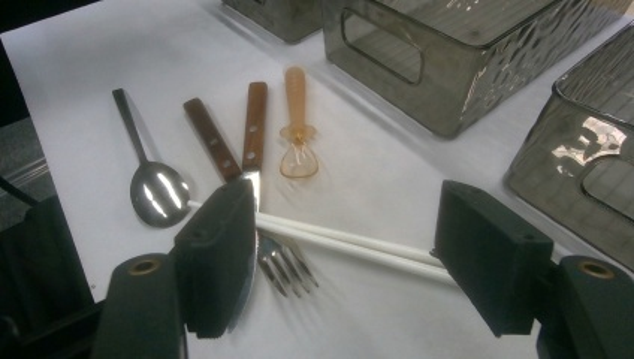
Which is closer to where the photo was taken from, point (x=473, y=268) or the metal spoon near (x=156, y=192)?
point (x=473, y=268)
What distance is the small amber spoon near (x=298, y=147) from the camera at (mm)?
246 mm
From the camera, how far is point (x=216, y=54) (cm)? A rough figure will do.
34 cm
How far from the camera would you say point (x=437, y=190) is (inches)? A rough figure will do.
9 in
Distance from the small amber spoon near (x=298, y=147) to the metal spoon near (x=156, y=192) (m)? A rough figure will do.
0.10 m
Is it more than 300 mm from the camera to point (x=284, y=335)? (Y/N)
N
